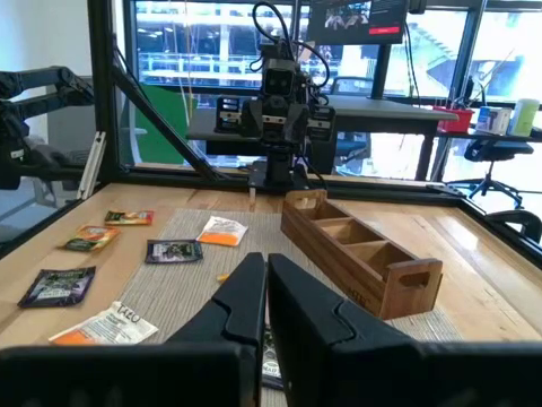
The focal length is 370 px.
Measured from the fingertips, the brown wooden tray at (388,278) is 0.30 m away.
